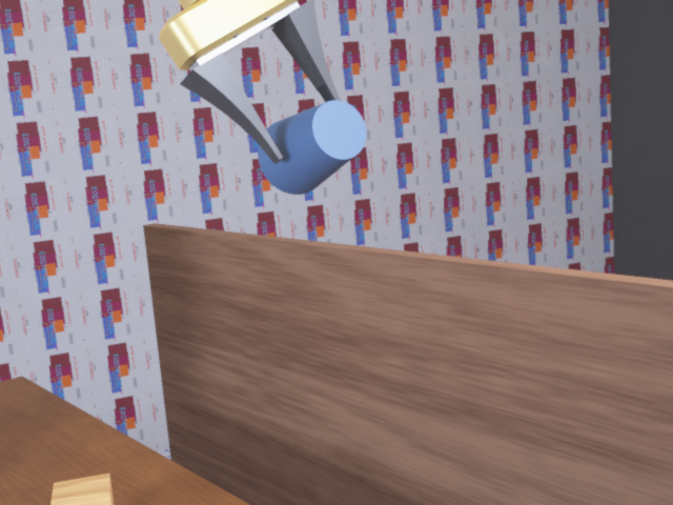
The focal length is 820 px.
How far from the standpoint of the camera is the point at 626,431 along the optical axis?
25.54 inches

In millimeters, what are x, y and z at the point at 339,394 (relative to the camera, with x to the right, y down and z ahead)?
(3, 158, 920)

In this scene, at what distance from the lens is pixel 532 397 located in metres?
0.713

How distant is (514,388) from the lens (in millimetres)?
726

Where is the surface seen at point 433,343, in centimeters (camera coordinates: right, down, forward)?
(9.3, 8.7, 79.3)

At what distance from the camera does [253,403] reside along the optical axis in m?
1.062

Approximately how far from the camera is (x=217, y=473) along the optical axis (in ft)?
3.842

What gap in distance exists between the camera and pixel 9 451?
0.840 meters

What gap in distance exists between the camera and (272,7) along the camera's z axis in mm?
680

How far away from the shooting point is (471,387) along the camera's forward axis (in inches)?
30.12

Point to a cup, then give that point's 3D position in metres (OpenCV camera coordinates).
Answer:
(313, 146), at (-0.018, -0.085, 0.661)
